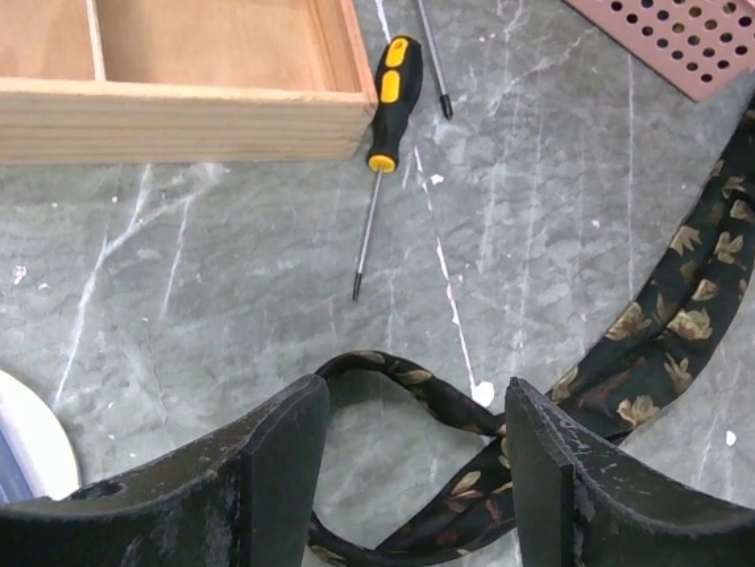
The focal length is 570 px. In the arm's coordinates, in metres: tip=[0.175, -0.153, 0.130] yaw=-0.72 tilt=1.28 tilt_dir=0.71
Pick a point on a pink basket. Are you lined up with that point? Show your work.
Pink basket: pixel (700, 40)
Going straight down, the gripper lands at: (307, 447)
Offset right in the image ≈ 0.243 m
Offset up in the image ≈ 0.299 m
Image right, in the arm's axes = (cos(yaw), sin(yaw)) = (cos(-0.72), sin(-0.72)) = (0.752, -0.659)
Image up, in the arm's axes = (-sin(yaw), cos(yaw)) = (0.659, 0.752)
Move = offset right × image right + offset up × image up = 0.243 × (0.752, -0.659) + 0.299 × (0.659, 0.752) = (0.380, 0.065) m
Goal = tip + move = (0.175, -0.153) + (0.380, 0.065) = (0.555, -0.088) m
Distance to move = √(0.380² + 0.065²) = 0.386 m
Lined up (within 0.02 m)? 0.386 ≥ 0.02, so no
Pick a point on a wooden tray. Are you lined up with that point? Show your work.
Wooden tray: pixel (145, 49)
Going straight down, the gripper lands at: (307, 447)
Offset right in the image ≈ -0.098 m
Offset up in the image ≈ 0.185 m
Image right, in the arm's axes = (cos(yaw), sin(yaw)) = (cos(-0.72), sin(-0.72)) = (0.752, -0.659)
Image up, in the arm's axes = (-sin(yaw), cos(yaw)) = (0.659, 0.752)
Move = offset right × image right + offset up × image up = -0.098 × (0.752, -0.659) + 0.185 × (0.659, 0.752) = (0.048, 0.204) m
Goal = tip + move = (0.175, -0.153) + (0.048, 0.204) = (0.223, 0.051) m
Distance to move = √(0.048² + 0.204²) = 0.210 m
Lined up (within 0.02 m)? 0.210 ≥ 0.02, so no
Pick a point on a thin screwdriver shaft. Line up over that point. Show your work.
Thin screwdriver shaft: pixel (444, 95)
Going straight down, the gripper lands at: (307, 447)
Offset right in the image ≈ 0.061 m
Offset up in the image ≈ 0.212 m
Image right, in the arm's axes = (cos(yaw), sin(yaw)) = (cos(-0.72), sin(-0.72)) = (0.752, -0.659)
Image up, in the arm's axes = (-sin(yaw), cos(yaw)) = (0.659, 0.752)
Move = offset right × image right + offset up × image up = 0.061 × (0.752, -0.659) + 0.212 × (0.659, 0.752) = (0.186, 0.119) m
Goal = tip + move = (0.175, -0.153) + (0.186, 0.119) = (0.361, -0.034) m
Distance to move = √(0.186² + 0.119²) = 0.221 m
Lined up before moving (within 0.02 m)? 0.221 ≥ 0.02, so no
